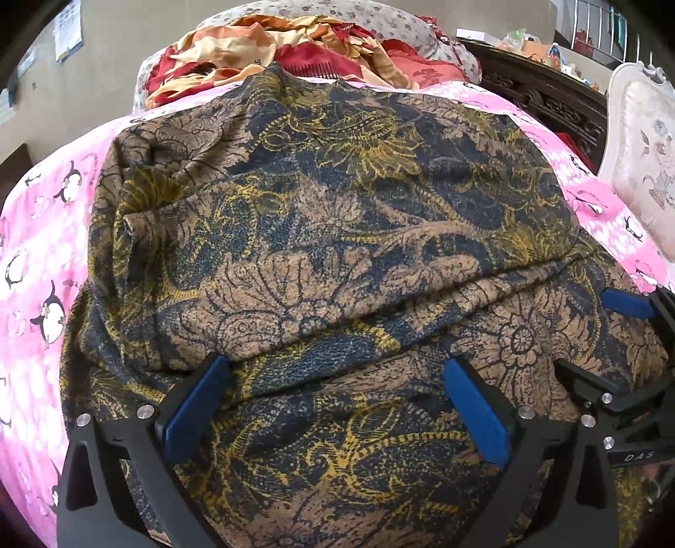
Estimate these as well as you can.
[INFO] pixel of the folded garment: (321, 219)
[INFO] Euclidean the spot at (179, 139)–the spot at (354, 218): 159 mm
